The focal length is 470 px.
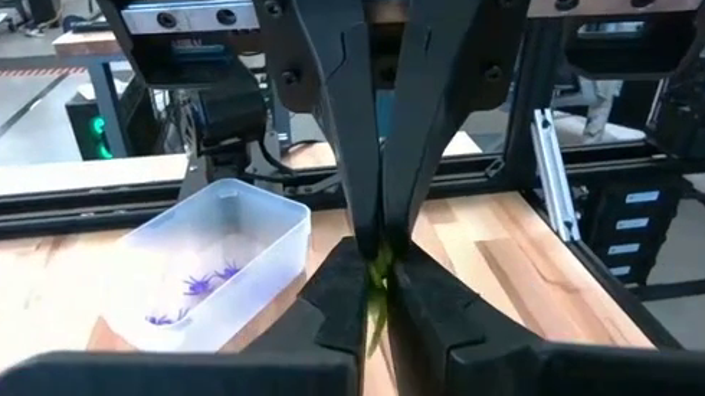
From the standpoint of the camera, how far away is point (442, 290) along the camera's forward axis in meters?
0.079

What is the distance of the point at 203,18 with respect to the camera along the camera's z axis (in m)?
0.144

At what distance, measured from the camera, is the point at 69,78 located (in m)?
3.729

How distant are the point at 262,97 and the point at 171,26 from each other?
364 mm

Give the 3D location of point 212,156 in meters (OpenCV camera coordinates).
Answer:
(-0.162, -0.048, 0.529)

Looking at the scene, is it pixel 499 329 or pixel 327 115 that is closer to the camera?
pixel 499 329

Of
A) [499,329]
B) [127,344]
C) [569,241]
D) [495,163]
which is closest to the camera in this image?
[499,329]

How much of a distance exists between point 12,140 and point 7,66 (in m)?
1.716

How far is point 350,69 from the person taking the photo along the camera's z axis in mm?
104

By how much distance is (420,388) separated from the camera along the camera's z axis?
0.245ft

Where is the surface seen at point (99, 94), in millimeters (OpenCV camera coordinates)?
(-839, -344, 1493)

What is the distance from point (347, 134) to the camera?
0.319 feet

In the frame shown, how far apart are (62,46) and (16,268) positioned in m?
1.190

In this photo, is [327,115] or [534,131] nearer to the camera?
[327,115]

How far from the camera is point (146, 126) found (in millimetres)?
1972

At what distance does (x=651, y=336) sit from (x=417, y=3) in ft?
1.388

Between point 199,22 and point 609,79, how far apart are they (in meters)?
0.132

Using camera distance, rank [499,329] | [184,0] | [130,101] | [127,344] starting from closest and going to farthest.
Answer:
[499,329] → [184,0] → [127,344] → [130,101]

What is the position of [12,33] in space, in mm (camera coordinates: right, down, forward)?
(-3731, -1796, 4834)

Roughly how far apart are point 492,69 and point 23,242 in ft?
1.904

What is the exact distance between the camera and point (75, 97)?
1987 millimetres

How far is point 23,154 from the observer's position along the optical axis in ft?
8.546
